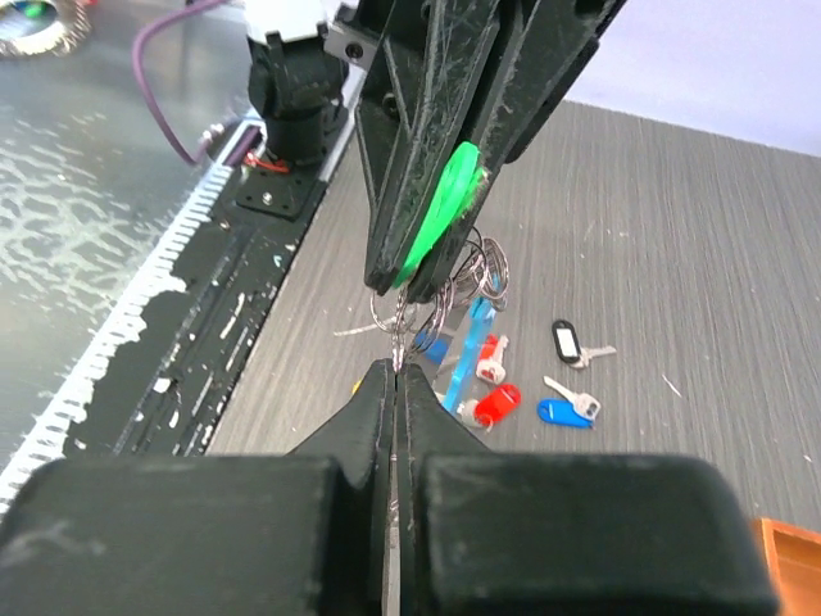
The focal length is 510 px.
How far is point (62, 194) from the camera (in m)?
0.510
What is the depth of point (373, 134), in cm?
16.0
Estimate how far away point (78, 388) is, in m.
0.400
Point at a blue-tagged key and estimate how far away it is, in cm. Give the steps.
Pixel: (554, 411)
Opposite edges: (537, 408), (581, 416)
Span in pixels = √((581 - 537)² + (416 - 408)²) = 45 px
Real span ≈ 3.8 cm
Depth = focal length · real span / span in pixels = 510 · 3.8 / 45 = 43.1 cm
